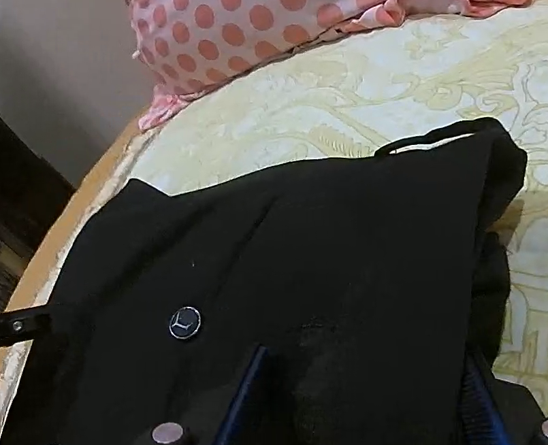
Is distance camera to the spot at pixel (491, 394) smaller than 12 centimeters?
yes
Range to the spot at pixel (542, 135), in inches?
5.8
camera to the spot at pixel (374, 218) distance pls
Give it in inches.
4.9
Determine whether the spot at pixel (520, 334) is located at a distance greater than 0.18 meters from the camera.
no
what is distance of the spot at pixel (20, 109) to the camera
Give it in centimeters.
104.3
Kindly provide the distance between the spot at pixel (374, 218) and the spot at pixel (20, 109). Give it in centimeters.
125.7
